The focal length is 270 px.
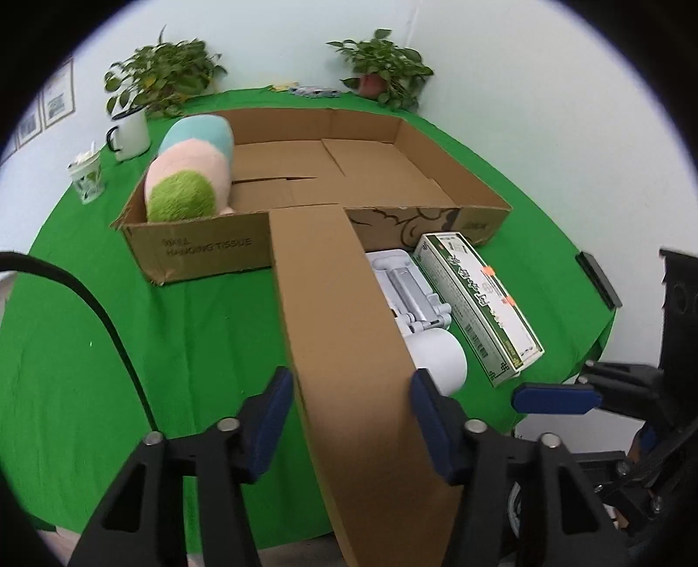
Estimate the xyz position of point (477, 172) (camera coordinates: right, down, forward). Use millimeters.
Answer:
(339, -351, 608)

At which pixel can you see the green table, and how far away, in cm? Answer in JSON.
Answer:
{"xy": [131, 332], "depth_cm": 18.0}

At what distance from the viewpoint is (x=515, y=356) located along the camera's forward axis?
211mm

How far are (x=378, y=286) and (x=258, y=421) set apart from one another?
106 mm

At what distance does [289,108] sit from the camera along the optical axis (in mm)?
399

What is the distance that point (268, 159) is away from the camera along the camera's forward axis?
0.393 metres

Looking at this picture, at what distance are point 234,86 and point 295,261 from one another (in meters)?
1.253

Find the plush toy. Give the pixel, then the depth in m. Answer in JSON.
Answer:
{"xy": [190, 172], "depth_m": 0.173}

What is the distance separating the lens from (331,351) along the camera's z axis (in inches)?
5.10

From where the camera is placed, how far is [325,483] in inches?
3.88

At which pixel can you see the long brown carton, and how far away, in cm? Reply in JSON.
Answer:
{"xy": [345, 332], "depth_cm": 13.7}

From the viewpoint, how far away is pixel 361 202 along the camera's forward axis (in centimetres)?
35.8

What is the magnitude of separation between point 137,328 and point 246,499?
171 mm

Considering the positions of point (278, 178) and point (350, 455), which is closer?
point (350, 455)

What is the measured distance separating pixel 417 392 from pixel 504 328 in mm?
167

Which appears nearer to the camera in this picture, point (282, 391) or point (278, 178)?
point (282, 391)

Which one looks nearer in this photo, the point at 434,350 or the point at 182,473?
the point at 182,473

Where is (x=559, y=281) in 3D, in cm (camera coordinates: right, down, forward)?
(38.1, -3.8, 38.2)

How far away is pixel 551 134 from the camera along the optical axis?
0.487 meters

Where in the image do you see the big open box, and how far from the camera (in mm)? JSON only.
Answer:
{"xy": [205, 251], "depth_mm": 206}

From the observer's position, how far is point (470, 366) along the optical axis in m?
0.239
